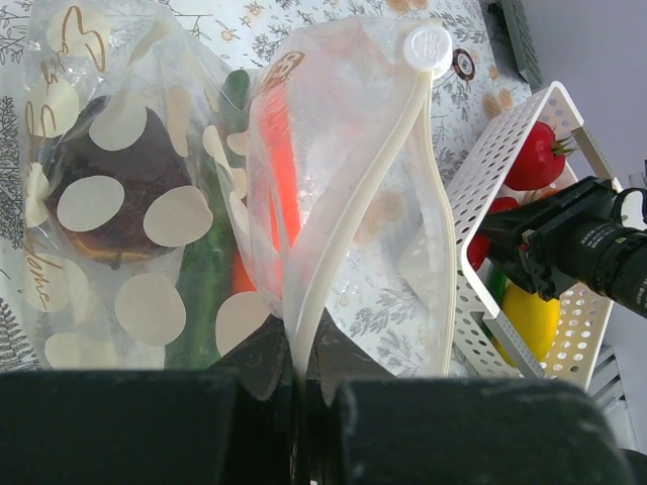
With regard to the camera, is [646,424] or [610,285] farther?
[646,424]

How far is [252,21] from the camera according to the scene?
363 mm

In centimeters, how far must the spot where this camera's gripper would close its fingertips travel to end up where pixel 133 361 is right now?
14.5

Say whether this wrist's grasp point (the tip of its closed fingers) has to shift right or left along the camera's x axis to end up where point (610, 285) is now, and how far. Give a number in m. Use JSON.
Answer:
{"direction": "right", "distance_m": 0.230}

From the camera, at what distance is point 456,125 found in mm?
506

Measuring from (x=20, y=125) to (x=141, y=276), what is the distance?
0.118 meters

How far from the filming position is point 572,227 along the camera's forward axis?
377 mm

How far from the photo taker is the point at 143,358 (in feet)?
0.790

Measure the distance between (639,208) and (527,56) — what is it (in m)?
0.301

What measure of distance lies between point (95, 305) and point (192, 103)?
0.461ft

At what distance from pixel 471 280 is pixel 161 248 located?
9.11 inches

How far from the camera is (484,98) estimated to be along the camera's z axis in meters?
0.549

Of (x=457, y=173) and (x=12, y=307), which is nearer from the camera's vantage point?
(x=12, y=307)

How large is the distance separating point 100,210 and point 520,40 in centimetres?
58.2

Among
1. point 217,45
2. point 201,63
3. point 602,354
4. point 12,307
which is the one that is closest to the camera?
point 12,307

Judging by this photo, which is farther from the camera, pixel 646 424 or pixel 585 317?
pixel 646 424

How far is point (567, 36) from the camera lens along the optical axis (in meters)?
0.619

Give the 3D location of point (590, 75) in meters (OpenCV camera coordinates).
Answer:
(0.366, -0.229, 0.606)

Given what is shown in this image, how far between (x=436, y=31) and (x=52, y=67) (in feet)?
0.787

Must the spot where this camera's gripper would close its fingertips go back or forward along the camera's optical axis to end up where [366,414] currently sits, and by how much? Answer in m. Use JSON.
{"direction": "back", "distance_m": 0.117}

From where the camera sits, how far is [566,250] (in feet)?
1.233

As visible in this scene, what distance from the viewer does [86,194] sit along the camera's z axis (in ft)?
0.808

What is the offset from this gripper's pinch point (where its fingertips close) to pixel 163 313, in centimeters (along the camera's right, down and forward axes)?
(-8.1, 1.9, 8.9)

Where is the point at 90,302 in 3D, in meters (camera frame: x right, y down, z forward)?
(-0.135, 0.035, 0.245)

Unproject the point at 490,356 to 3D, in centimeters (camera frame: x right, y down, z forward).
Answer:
(15.5, 10.6, 40.7)

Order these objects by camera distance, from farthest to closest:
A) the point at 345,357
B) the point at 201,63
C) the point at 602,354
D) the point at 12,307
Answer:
the point at 602,354, the point at 201,63, the point at 12,307, the point at 345,357

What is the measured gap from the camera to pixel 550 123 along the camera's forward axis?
510 mm
